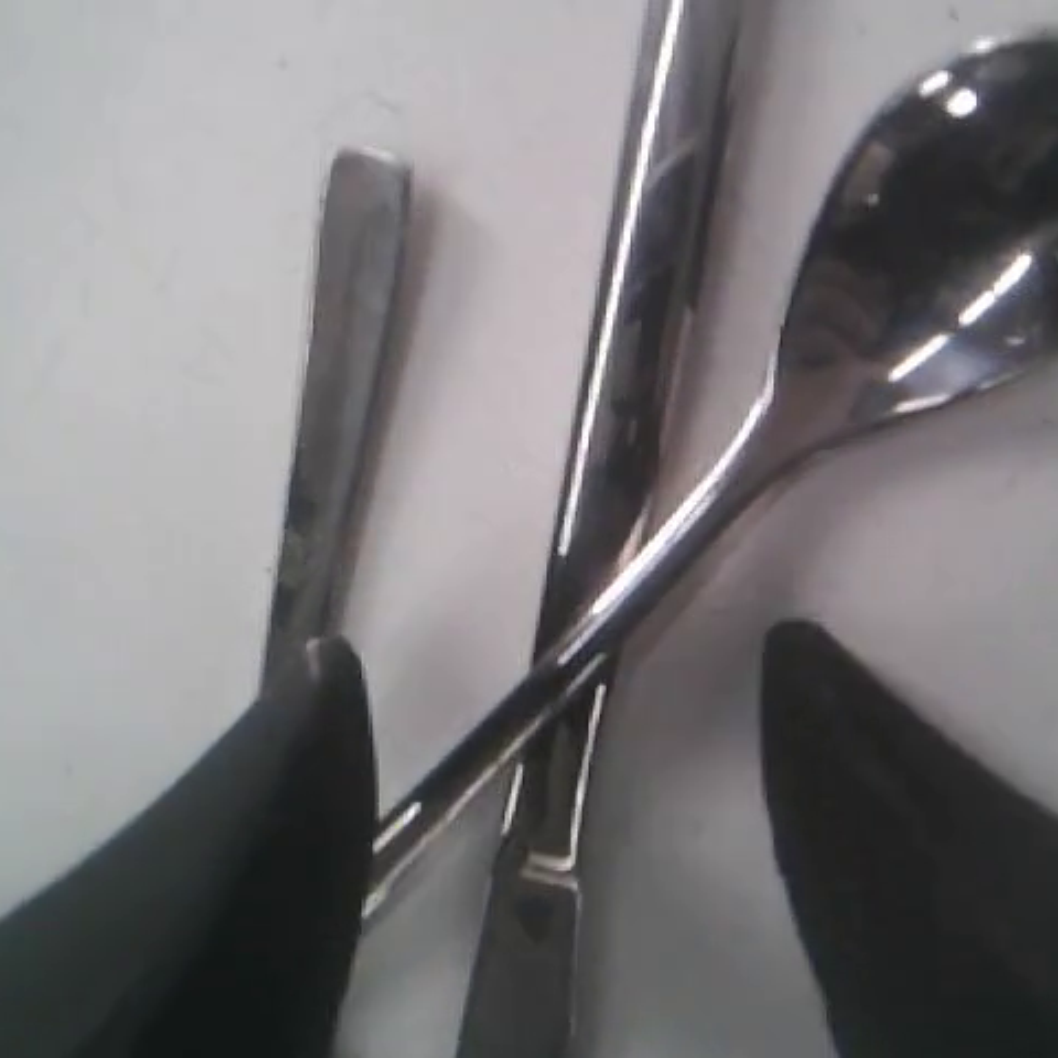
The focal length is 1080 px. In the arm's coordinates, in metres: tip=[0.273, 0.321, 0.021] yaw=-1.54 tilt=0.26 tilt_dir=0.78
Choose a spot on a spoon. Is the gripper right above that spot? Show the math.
Spoon: pixel (995, 179)
Where the gripper would land: (559, 739)
Gap right in the picture ≈ 0.044 m
Gap up in the picture ≈ 0.065 m
Picture right, in the arm's axes = (cos(yaw), sin(yaw)) = (cos(-1.54), sin(-1.54)) = (0.031, -1.000)
Picture up, in the arm's axes = (-sin(yaw), cos(yaw)) = (1.000, 0.031)
Move = gap right × picture right + gap up × picture up = 0.044 × (0.031, -1.000) + 0.065 × (1.000, 0.031) = (0.066, -0.042) m
New position = tip + move = (0.273, 0.321) + (0.066, -0.042) = (0.339, 0.279) m
Length of the move = √(0.066² + (-0.042)²) = 0.078 m
Lined up (within 0.02 m)? 0.078 ≥ 0.02, so no
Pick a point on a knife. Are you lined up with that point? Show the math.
Knife: pixel (620, 422)
Where the gripper would land: (559, 739)
Gap right in the picture ≈ 0.006 m
Gap up in the picture ≈ 0.038 m
Picture right, in the arm's axes = (cos(yaw), sin(yaw)) = (cos(-1.54), sin(-1.54)) = (0.031, -1.000)
Picture up, in the arm's axes = (-sin(yaw), cos(yaw)) = (1.000, 0.031)
Move = gap right × picture right + gap up × picture up = 0.006 × (0.031, -1.000) + 0.038 × (1.000, 0.031) = (0.038, -0.005) m
New position = tip + move = (0.273, 0.321) + (0.038, -0.005) = (0.311, 0.316) m
Length of the move = √(0.038² + (-0.005)²) = 0.038 m
Lined up (within 0.02 m)? 0.038 ≥ 0.02, so no
